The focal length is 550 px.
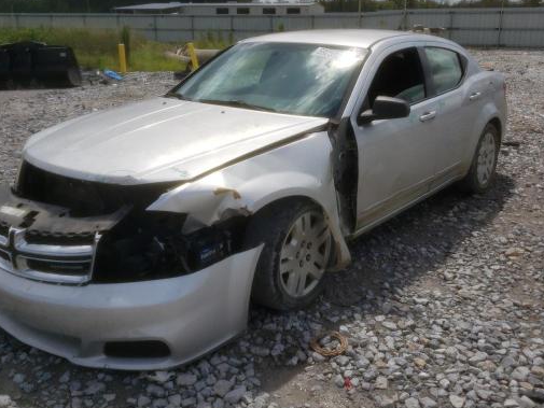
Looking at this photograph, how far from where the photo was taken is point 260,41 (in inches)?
182

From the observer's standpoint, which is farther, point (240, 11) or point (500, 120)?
point (240, 11)

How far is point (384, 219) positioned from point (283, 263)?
122 centimetres

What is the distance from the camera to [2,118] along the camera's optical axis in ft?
32.5

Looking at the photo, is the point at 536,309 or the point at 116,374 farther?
the point at 536,309

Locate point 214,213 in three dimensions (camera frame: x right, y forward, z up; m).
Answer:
(-0.28, 2.76, -0.05)

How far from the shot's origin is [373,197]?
3.89 metres

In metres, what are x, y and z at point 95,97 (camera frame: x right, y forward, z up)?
(-3.96, 12.46, 2.39)

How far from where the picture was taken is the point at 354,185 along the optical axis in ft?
12.1

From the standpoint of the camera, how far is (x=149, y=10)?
2502 inches

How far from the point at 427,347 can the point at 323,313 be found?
667mm

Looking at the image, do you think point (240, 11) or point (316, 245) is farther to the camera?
point (240, 11)

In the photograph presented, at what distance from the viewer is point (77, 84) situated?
48.4 feet

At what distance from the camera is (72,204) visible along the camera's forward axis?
10.0ft

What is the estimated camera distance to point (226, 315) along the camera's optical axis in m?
2.88

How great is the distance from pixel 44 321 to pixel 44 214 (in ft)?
1.75

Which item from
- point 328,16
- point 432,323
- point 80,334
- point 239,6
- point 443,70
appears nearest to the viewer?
point 80,334

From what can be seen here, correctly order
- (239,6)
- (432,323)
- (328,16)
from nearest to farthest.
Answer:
(432,323), (328,16), (239,6)

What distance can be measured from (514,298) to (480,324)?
1.64 ft

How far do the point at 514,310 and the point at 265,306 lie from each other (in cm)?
162

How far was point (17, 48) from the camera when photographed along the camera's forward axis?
14.5 metres

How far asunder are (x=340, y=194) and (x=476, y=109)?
2299mm

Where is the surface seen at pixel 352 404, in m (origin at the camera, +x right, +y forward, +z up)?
(0.40, 2.75, -0.98)
